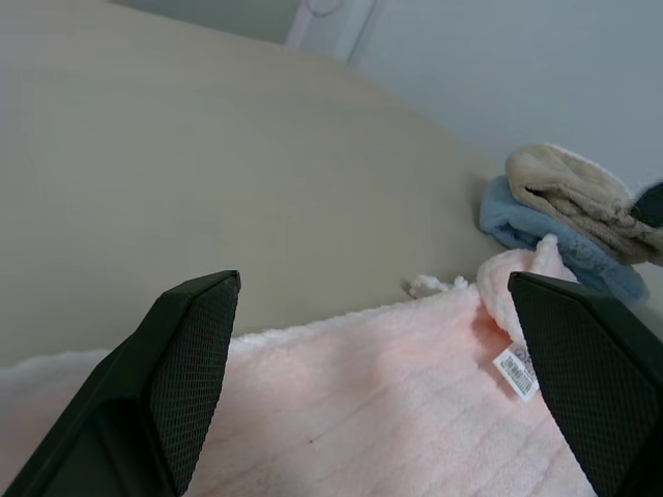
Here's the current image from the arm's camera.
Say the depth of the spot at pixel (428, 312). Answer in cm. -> Approximately 21.1 cm.
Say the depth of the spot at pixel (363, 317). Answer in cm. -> Approximately 19.4 cm.
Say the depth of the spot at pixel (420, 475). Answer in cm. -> Approximately 14.4 cm.
